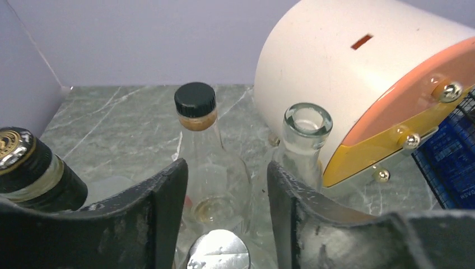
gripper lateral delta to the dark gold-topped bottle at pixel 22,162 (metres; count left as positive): 0.09
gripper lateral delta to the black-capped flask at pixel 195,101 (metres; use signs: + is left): 0.02
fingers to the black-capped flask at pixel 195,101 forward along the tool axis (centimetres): 4
